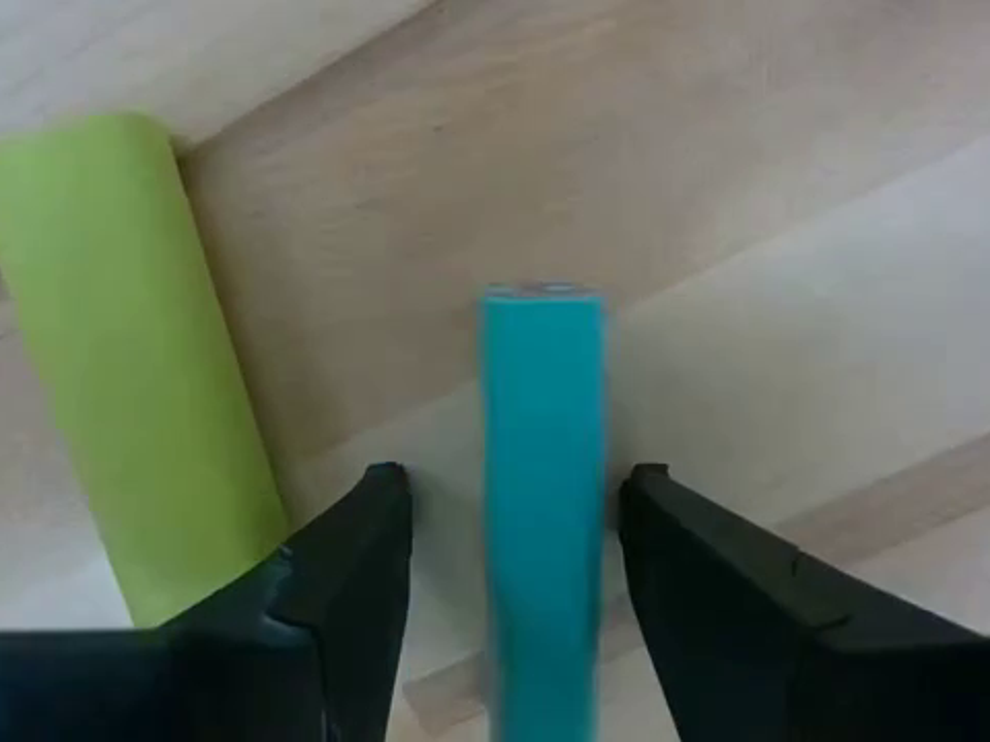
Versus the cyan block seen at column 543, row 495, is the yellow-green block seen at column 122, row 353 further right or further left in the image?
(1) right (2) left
2

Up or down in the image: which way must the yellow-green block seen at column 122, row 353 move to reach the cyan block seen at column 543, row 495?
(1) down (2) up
1

